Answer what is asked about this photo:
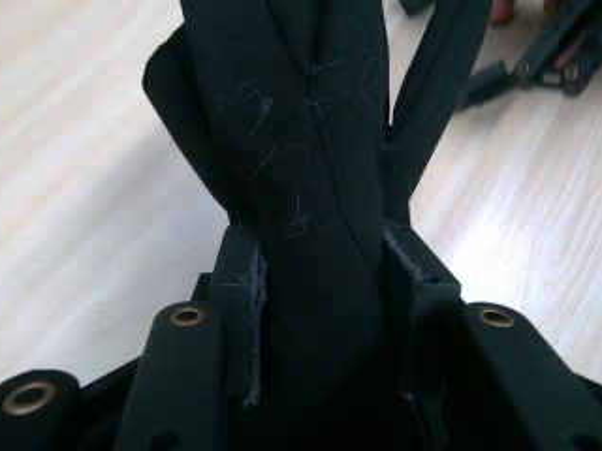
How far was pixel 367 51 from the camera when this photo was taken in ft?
0.308

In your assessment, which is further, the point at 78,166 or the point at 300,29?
the point at 78,166

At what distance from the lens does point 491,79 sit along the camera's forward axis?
0.766 ft

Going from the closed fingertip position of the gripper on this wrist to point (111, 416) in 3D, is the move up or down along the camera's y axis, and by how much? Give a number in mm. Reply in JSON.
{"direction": "down", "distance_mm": 24}

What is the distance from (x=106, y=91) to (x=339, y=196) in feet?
0.675

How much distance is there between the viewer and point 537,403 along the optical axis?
0.054m

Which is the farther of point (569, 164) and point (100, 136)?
point (569, 164)

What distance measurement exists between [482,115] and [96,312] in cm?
25.4

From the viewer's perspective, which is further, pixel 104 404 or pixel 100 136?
pixel 100 136

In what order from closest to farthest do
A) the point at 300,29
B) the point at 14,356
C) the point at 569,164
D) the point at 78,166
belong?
1. the point at 300,29
2. the point at 14,356
3. the point at 78,166
4. the point at 569,164

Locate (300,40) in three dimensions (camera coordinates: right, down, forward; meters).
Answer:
(0.000, -0.041, 0.090)

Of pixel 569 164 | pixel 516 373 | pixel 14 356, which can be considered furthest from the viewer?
pixel 569 164

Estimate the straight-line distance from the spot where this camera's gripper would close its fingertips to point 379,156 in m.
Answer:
0.032

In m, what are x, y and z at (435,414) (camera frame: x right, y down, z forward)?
(0.025, 0.036, 0.079)

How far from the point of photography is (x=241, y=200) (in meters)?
0.102

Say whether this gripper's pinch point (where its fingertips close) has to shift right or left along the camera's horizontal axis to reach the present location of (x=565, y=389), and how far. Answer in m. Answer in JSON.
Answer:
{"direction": "right", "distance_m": 0.032}

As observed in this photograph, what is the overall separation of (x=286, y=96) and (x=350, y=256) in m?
0.037

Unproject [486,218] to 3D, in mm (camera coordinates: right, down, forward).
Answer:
(107, -4, 241)

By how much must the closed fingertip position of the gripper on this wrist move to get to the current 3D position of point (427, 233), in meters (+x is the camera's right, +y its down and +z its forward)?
(0.067, -0.003, 0.119)

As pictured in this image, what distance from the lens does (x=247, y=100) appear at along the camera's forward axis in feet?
0.292

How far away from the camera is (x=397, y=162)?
10.5cm

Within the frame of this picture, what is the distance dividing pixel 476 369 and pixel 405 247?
3.2 cm

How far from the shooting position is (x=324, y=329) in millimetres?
87

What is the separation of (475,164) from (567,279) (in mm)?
82

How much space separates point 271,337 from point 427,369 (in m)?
0.032

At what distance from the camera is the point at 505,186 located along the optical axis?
25.0 cm

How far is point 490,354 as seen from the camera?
0.064 m
